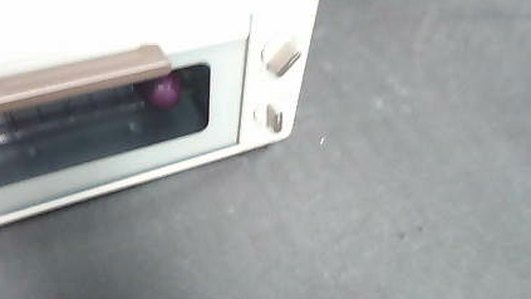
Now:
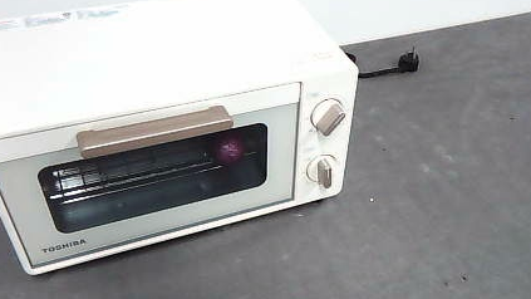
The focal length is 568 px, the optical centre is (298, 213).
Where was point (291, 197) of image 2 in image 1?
[236, 142]
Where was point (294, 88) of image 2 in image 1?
[243, 22]
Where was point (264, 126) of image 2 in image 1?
[206, 66]
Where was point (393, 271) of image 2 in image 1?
[347, 224]
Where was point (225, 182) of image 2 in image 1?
[161, 128]
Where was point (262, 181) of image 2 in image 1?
[204, 126]
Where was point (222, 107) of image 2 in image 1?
[157, 46]
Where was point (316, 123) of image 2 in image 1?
[268, 62]
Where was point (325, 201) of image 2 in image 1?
[273, 145]
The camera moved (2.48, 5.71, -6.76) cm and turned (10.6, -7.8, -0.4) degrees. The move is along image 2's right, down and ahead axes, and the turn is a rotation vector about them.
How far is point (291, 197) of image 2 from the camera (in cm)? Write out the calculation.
Same point in image 1: (236, 142)
Lens distortion: small
With the camera's turn undone = (236, 142) rotated by (-10.6, 7.8, 0.4) degrees = (314, 248)
Disparity in y = 248 - 197 = 51 px
Pixels from centre = 248 - 213 = 35 px
Depth = (focal length * move down - pixels from centre * move ahead) / disparity = (568 * 5.71 - 35 * (-6.76)) / 51 = (3243.28 - (-236.6)) / 51 = 3479.88 / 51 = 68.2 cm
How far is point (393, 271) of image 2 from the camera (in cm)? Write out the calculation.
Same point in image 1: (347, 224)
Lens distortion: small
With the camera's turn undone = (347, 224) rotated by (-10.6, 7.8, 0.4) degrees = (428, 333)
Disparity in y = 333 - 271 = 62 px
Pixels from centre = 333 - 213 = 120 px
Depth = (focal length * move down - pixels from centre * move ahead) / disparity = (568 * 5.71 - 120 * (-6.76)) / 62 = (3243.28 - (-811.2)) / 62 = 4054.48 / 62 = 65.4 cm
